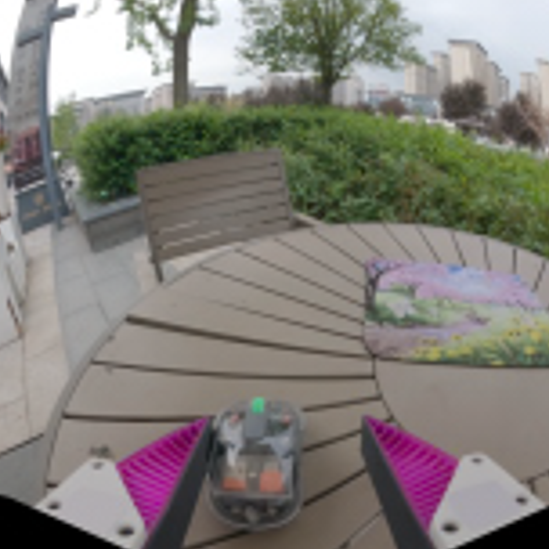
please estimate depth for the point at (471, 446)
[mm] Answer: Roughly 177 mm.
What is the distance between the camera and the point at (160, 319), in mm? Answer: Close to 347 mm.
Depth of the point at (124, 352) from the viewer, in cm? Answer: 29.8 cm, roughly.
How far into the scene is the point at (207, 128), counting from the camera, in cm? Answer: It's 328.6 cm away.
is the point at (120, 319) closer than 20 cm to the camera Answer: no
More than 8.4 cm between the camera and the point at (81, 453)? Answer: yes
